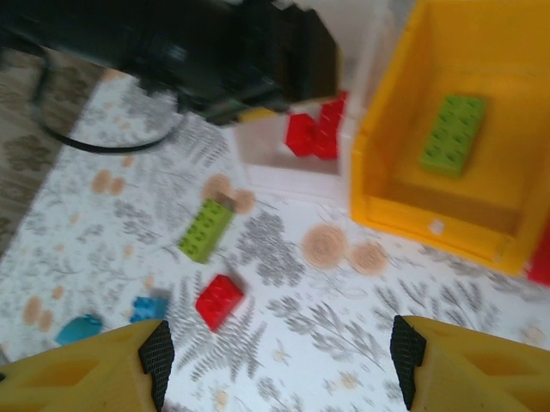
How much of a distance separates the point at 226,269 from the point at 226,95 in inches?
7.73

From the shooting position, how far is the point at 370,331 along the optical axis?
266 mm

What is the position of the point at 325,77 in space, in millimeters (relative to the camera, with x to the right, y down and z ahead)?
(30, -81, 212)

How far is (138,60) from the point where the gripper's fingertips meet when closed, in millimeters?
146

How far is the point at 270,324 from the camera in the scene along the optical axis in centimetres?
30.5

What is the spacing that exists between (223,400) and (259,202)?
0.624ft

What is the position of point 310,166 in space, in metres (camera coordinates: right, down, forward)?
(0.033, -0.040, 0.336)

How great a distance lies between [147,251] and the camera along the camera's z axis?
403 millimetres

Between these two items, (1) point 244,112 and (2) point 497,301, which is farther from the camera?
(2) point 497,301

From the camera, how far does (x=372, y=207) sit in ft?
0.835

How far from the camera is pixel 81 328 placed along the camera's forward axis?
38.1 cm

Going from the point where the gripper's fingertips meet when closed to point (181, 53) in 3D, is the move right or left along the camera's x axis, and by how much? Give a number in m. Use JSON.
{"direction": "left", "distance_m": 0.050}

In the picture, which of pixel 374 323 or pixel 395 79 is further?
pixel 374 323

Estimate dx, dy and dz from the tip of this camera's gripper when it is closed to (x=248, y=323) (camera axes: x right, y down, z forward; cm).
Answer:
(-2.8, 7.5, 22.1)

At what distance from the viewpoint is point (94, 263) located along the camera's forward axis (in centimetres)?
43.8

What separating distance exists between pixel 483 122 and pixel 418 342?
0.261m

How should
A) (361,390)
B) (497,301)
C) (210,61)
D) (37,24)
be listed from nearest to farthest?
(37,24) → (210,61) → (497,301) → (361,390)

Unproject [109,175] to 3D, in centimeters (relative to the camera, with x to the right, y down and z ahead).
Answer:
(-24.4, -4.4, 48.5)

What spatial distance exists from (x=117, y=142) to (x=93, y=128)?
0.081m

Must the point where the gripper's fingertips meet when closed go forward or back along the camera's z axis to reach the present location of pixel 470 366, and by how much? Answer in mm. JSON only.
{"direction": "back", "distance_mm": 30}

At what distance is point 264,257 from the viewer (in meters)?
0.330

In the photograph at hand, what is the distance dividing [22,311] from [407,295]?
520 millimetres

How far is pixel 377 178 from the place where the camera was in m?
0.267

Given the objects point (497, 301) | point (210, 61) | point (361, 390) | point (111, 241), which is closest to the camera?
point (210, 61)

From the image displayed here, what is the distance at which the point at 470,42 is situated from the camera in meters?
0.264

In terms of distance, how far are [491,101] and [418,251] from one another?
0.140 meters

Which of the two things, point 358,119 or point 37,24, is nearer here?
point 37,24
